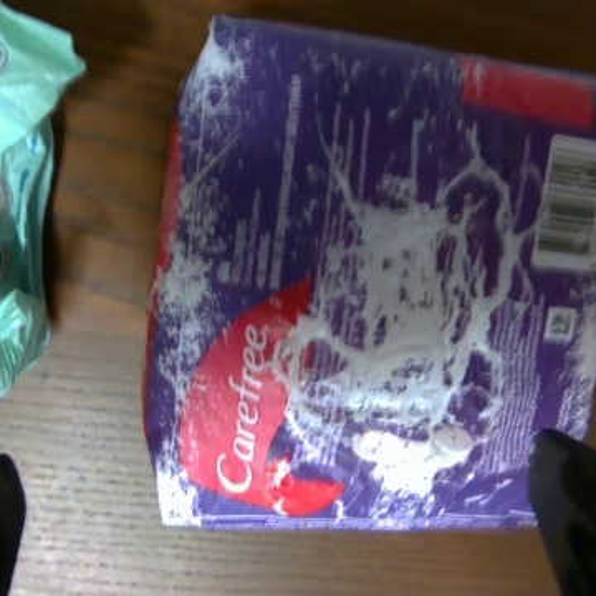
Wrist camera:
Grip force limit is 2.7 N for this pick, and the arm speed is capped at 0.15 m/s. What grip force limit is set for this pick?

2.7 N

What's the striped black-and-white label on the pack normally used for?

It's a barcode, scanned to identify the product, for example at a checkout.

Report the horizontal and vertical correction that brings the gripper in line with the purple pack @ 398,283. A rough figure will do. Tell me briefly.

About 32mm right and 22mm up.

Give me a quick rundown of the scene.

A worn purple and red Carefree pack lies on a wood-grain surface, with its printing badly scuffed to white in places. Part of a shiny mint-green wrapper shows at the left edge, and dark gripper tips poke in at the lower left and right.

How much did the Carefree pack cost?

Can't tell the price from the photo.

